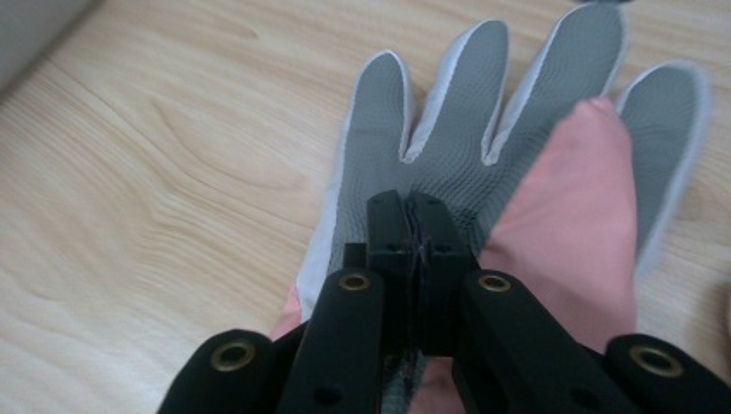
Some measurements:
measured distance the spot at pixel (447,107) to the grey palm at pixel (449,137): 0.013 m
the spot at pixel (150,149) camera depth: 0.177 m
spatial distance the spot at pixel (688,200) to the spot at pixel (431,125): 0.093 m
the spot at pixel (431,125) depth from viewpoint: 0.142 m
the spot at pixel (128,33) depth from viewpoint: 0.213 m
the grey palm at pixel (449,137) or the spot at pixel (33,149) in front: the grey palm at pixel (449,137)
